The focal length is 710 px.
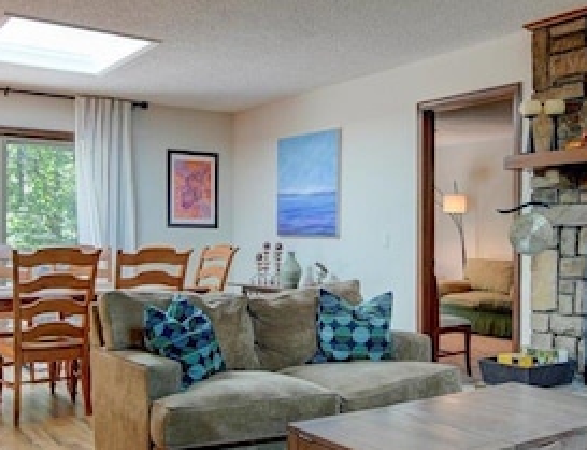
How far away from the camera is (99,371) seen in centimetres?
339

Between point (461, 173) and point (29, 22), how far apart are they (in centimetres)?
537

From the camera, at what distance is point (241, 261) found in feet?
24.9

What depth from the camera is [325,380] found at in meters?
3.34

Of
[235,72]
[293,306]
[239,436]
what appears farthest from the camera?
[235,72]

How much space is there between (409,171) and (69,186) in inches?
130

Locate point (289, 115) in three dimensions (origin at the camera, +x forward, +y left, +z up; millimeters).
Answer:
(6947, 29, 1039)

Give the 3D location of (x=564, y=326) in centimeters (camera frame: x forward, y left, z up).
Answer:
(425, -166, -62)

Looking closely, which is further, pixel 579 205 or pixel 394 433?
pixel 579 205

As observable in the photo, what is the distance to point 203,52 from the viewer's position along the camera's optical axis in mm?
5279

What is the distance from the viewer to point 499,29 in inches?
183

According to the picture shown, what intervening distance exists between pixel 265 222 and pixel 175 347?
4098 millimetres

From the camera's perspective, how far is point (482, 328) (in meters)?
7.06

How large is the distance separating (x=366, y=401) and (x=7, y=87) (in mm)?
4805

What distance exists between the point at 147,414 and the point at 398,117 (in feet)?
11.5

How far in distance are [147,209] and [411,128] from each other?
117 inches

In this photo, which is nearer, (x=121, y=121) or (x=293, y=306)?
(x=293, y=306)

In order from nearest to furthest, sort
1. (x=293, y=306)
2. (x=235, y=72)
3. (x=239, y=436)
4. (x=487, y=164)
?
(x=239, y=436) → (x=293, y=306) → (x=235, y=72) → (x=487, y=164)

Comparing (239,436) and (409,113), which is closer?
(239,436)

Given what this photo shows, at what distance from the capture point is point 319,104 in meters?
6.55

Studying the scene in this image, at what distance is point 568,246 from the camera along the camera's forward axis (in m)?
4.25

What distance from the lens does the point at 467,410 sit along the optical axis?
266cm

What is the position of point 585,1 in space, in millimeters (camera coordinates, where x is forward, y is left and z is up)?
(4059, -1666, 1263)
